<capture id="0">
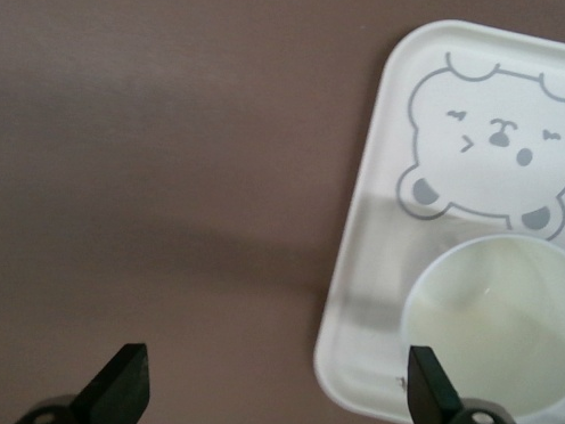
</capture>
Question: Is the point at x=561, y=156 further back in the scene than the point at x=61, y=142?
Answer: no

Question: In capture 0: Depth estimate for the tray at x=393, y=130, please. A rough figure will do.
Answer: 24 centimetres

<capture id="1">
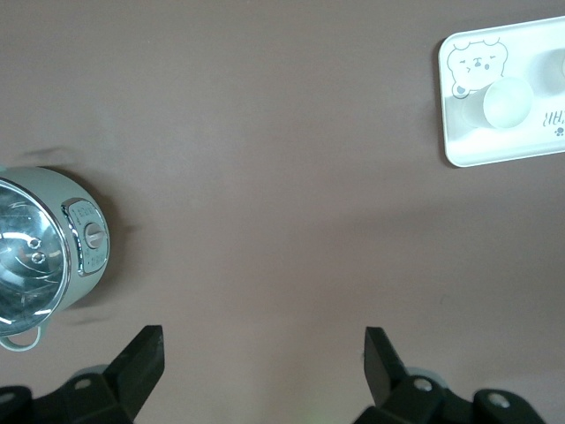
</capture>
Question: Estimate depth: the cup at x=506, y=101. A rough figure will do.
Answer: 53 centimetres

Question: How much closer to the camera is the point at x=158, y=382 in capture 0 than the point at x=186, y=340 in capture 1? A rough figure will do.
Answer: 36 centimetres

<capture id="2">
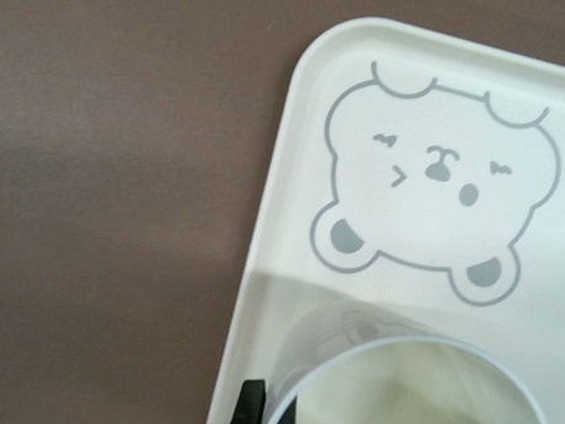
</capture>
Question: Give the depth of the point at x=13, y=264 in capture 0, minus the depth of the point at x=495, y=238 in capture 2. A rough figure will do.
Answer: 8 centimetres

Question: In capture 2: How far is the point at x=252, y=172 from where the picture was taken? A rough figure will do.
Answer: 21 centimetres

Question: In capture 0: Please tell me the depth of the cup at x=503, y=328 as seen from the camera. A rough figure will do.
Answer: 23 centimetres

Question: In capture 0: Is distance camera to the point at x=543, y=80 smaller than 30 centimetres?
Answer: yes

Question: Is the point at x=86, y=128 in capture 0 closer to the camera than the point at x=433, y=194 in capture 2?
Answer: no

